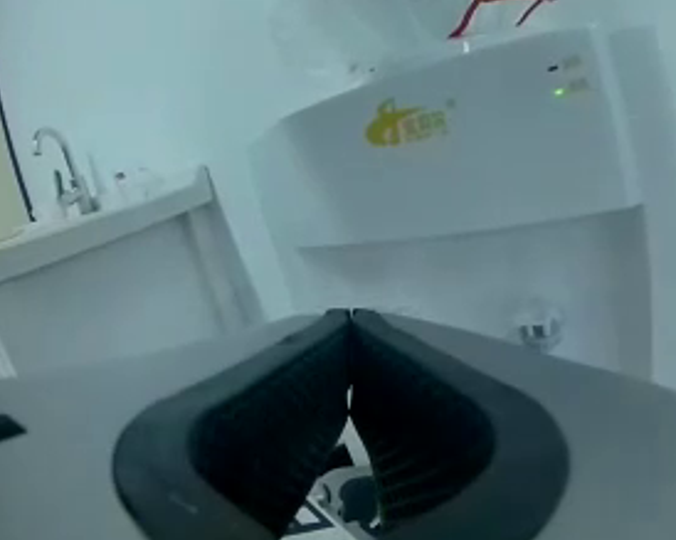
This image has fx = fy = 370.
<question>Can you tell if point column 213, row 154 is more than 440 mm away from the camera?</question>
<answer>Yes.</answer>
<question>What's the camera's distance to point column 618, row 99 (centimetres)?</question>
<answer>Maybe 14.9 cm.</answer>
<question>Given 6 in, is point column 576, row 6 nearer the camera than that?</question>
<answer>No.</answer>
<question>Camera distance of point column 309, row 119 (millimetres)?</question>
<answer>About 243 mm.</answer>
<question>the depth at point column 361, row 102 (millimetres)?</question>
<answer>217 mm or so.</answer>
